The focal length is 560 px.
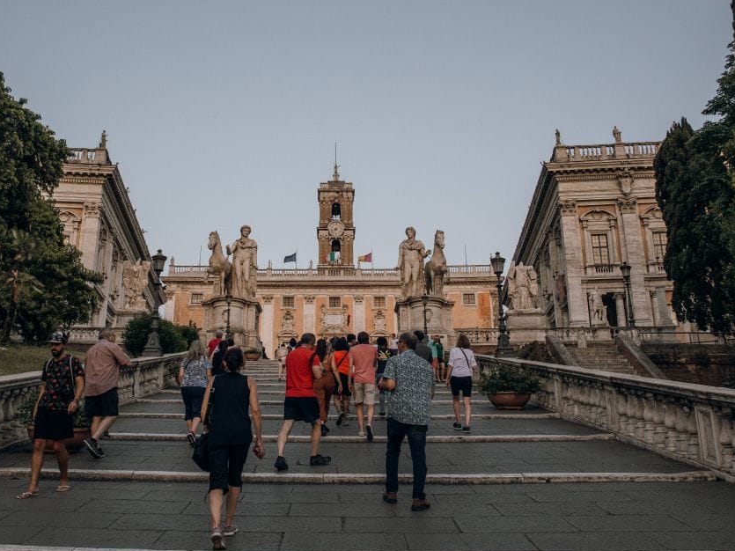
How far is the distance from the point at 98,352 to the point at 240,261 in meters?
15.0

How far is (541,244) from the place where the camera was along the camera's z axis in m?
53.0

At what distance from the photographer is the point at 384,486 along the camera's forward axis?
22.2 ft

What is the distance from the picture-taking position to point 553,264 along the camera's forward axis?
1855 inches

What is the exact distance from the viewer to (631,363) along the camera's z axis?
2255 cm

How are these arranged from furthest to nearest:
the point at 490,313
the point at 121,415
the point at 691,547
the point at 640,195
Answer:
the point at 490,313
the point at 640,195
the point at 121,415
the point at 691,547

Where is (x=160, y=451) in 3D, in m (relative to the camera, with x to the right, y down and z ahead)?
(-3.08, 2.59, 8.24)

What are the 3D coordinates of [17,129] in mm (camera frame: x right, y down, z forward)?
(-15719, -6530, 23768)

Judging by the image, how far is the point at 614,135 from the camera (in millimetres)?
43420

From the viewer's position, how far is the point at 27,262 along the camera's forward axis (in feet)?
77.5

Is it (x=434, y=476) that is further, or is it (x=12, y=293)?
(x=12, y=293)

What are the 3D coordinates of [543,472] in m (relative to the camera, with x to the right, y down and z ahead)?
(2.17, 2.43, 7.20)

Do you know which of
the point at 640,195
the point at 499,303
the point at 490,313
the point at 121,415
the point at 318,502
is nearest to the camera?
the point at 318,502

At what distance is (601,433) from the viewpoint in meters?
9.88

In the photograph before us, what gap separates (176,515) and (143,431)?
4.95 meters

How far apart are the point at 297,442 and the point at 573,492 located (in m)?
4.42

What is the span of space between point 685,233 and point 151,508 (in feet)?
87.6

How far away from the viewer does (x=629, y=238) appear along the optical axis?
1580 inches

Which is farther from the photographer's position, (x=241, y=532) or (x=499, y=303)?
(x=499, y=303)

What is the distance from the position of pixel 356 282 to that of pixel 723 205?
45.0 m

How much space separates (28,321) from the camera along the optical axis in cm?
2467

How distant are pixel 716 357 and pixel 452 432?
60.0 ft
